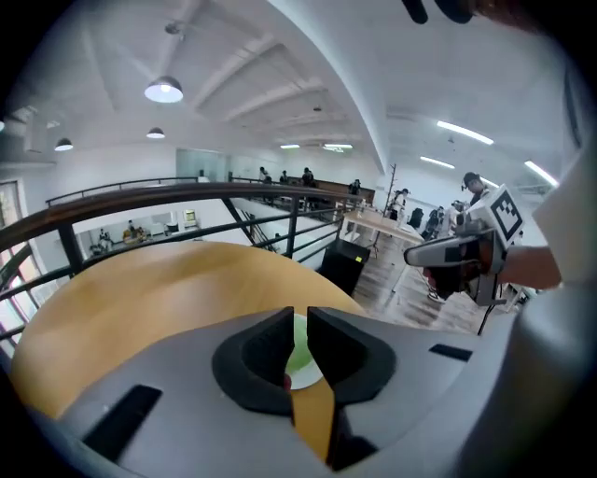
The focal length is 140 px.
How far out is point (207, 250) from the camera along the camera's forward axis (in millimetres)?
489

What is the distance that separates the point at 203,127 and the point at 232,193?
6684mm

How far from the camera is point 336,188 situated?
6.06 m

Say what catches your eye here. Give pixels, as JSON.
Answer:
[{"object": "vegetable", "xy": [297, 353]}]

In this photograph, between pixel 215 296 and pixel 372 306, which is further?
pixel 372 306

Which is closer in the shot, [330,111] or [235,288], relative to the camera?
[235,288]

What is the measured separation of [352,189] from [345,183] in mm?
470

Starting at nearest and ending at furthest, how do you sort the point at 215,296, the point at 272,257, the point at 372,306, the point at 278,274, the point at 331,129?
1. the point at 215,296
2. the point at 278,274
3. the point at 272,257
4. the point at 372,306
5. the point at 331,129

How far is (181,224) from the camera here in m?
4.90

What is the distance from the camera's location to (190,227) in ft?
17.53

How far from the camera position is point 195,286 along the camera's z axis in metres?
0.32

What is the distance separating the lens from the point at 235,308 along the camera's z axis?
29.5 centimetres

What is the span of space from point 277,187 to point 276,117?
5402 mm

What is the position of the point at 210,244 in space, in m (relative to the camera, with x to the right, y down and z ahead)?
(-0.371, 0.032, 0.536)

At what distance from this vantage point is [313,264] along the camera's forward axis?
1683mm

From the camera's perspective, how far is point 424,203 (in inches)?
171.93

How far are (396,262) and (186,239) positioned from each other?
299.2cm

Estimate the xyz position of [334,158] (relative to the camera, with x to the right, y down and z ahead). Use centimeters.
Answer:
(164.1, -357.6, 582.8)
